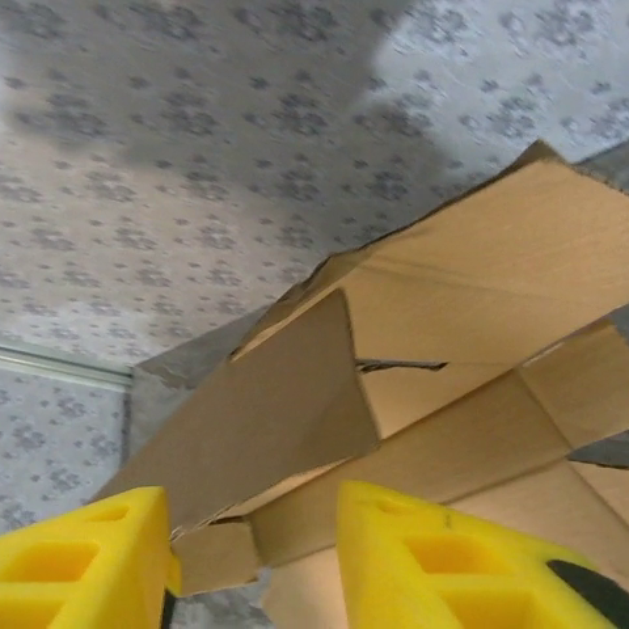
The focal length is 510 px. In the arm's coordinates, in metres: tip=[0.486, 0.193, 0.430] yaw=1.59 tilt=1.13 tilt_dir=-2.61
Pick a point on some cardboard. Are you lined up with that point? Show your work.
Cardboard: pixel (447, 357)
Going straight down, the gripper lands at: (609, 540)
Error right in the picture ≈ -0.012 m
Error up in the picture ≈ 0.066 m
Picture right, in the arm's axes = (cos(yaw), sin(yaw)) = (cos(1.59), sin(1.59)) = (-0.019, 1.000)
Picture up, in the arm's axes = (-sin(yaw), cos(yaw)) = (-1.000, -0.019)
Move = error right × picture right + error up × picture up = -0.012 × (-0.019, 1.000) + 0.066 × (-1.000, -0.019) = (-0.066, -0.013) m
New position = tip + move = (0.486, 0.193) + (-0.066, -0.013) = (0.420, 0.180) m
Distance to move = √((-0.066)² + (-0.013)²) = 0.067 m
Lined up (within 0.02 m)? 0.067 ≥ 0.02, so no
